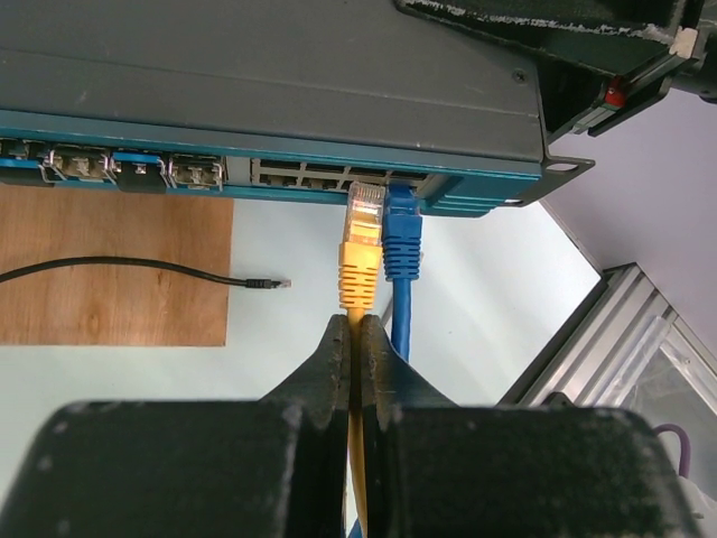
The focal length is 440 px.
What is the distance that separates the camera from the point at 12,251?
0.359 metres

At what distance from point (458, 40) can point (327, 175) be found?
2.45 inches

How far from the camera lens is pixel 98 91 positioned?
0.113m

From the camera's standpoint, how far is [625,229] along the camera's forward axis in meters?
0.546

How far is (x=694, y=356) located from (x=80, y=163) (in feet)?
2.262

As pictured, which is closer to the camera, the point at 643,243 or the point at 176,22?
the point at 176,22

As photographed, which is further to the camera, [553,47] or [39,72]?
[553,47]

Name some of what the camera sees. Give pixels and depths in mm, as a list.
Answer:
- yellow plug (361, 252): 142 mm
- thin black lead (269, 284): 417 mm
- blue plug (402, 241): 149 mm

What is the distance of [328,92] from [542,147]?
7.2cm

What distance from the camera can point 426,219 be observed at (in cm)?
49.2

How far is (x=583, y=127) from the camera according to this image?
0.184 meters

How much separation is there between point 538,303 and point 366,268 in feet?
1.407

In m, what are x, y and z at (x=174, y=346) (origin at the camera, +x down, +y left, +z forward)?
(0.066, 0.166, 0.386)

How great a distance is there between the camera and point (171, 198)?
40.5 cm

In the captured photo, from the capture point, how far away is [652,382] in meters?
0.537

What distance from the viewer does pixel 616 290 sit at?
55.4 cm

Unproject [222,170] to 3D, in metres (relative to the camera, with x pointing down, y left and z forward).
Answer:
(-0.030, 0.041, 0.129)
